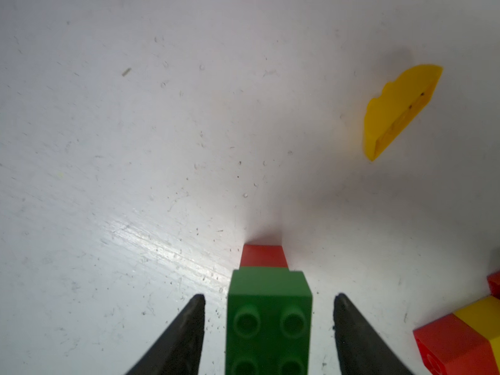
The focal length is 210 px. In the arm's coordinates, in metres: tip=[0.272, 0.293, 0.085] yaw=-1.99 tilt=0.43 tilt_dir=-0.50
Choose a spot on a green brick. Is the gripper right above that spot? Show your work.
Green brick: pixel (270, 298)
Where the gripper would land: (271, 305)
Gap right in the image ≈ -0.001 m
Gap up in the image ≈ 0.014 m
Image right, in the arm's axes = (cos(yaw), sin(yaw)) = (cos(-1.99), sin(-1.99)) = (-0.407, -0.913)
Image up, in the arm's axes = (-sin(yaw), cos(yaw)) = (0.913, -0.407)
Move = gap right · image right + gap up · image up = -0.001 · (-0.407, -0.913) + 0.014 · (0.913, -0.407) = (0.013, -0.005) m
Goal = tip + move = (0.272, 0.293) + (0.013, -0.005) = (0.285, 0.288) m
Length of the move = √(0.013² + (-0.005)²) = 0.014 m
Lined up (within 0.02 m)? 0.014 < 0.02, so yes
